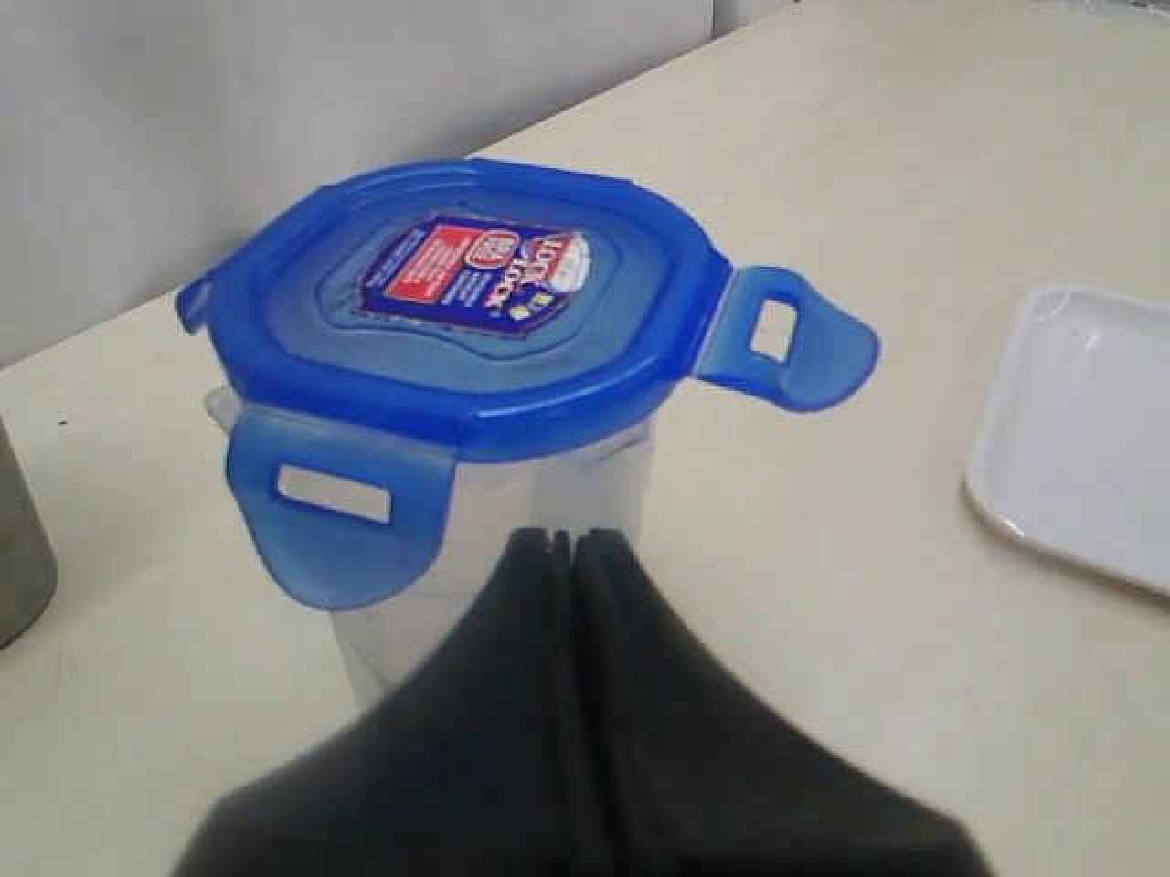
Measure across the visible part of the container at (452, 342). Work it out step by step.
Physical size ≈ 9.2 cm
Edges: (241, 508), (697, 227)
Size in pixels = √((697 − 241)² + (508 − 227)²) = 536 px
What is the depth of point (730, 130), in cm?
61.9
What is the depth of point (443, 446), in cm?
12.5
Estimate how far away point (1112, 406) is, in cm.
38.9
